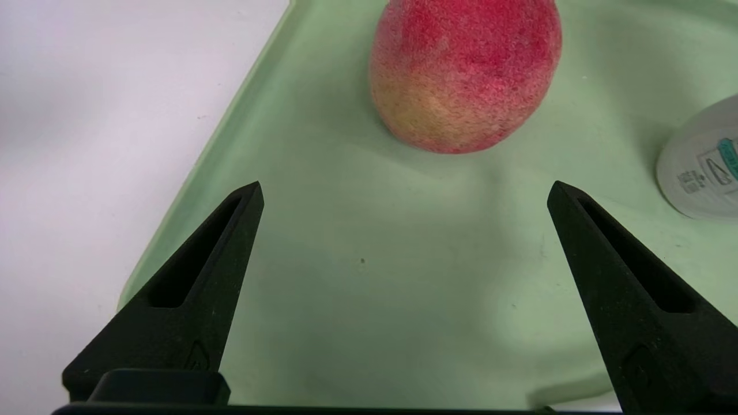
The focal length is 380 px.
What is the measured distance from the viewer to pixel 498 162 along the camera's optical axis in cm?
17.6

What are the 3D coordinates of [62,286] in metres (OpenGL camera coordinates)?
(-0.150, -0.037, -0.180)

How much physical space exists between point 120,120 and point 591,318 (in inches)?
9.03

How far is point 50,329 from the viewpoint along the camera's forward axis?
176mm

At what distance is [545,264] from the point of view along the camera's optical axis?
0.537 ft

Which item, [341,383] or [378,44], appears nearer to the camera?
[378,44]

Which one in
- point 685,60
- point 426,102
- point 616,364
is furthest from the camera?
point 685,60

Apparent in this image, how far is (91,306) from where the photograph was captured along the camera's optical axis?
6.96 inches

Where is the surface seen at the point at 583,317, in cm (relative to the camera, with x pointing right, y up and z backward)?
(9.0, -4.6, -15.8)

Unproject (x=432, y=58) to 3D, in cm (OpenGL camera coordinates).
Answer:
(1.9, 4.8, -11.9)

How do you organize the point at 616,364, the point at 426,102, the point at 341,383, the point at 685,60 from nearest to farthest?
the point at 616,364 → the point at 426,102 → the point at 341,383 → the point at 685,60

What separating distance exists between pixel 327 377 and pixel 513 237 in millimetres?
102

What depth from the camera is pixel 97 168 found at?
0.193m

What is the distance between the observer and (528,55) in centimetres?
12.1

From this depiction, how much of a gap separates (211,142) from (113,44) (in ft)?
0.300

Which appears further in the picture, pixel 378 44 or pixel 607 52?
pixel 607 52

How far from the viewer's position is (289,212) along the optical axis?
178 millimetres

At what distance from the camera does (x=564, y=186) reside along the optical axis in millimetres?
110

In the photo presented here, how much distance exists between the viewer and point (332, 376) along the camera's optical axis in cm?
16.0

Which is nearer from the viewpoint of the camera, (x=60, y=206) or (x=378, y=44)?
(x=378, y=44)

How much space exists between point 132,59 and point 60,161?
67 mm

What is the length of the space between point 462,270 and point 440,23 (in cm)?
10.0

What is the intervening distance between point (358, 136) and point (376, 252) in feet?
0.190
